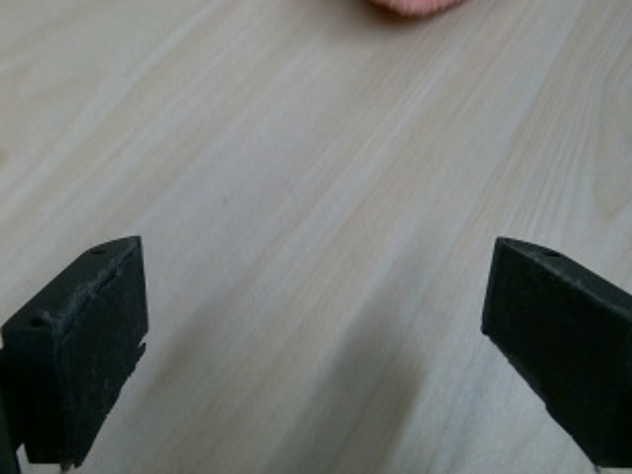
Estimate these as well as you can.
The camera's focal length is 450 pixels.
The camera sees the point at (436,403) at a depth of 12.0 cm.
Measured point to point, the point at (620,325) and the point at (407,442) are 6.7 cm apart.
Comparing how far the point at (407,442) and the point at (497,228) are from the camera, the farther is the point at (497,228).
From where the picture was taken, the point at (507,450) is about 11.8 cm away.
